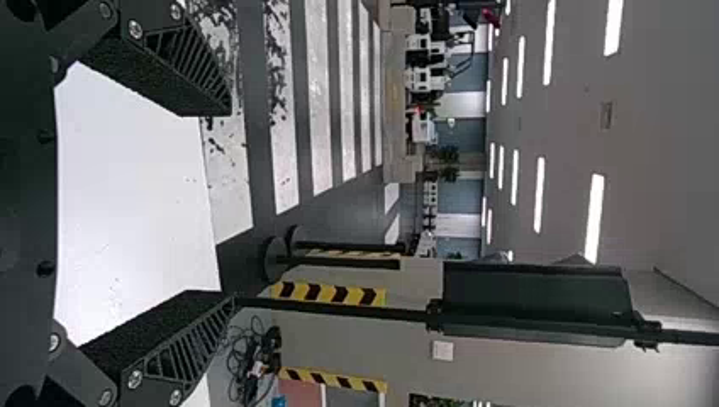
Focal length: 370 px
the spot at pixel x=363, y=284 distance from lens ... 8.5 feet.
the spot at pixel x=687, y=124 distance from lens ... 7.8 feet.
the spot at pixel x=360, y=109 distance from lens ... 16.0 feet.
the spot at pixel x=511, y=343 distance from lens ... 7.3 feet.
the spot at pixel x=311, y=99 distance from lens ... 10.4 feet.
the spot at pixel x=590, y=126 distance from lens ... 13.0 feet.
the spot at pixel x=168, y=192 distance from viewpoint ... 1.9 feet.
